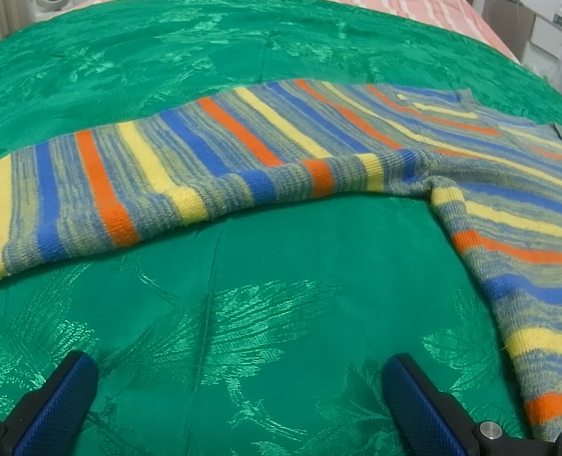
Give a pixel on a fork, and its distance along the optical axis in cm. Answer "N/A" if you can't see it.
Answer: N/A
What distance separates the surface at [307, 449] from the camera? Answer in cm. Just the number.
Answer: 7.9
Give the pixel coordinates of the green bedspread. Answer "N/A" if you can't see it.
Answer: [185, 313]
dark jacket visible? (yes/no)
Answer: No.
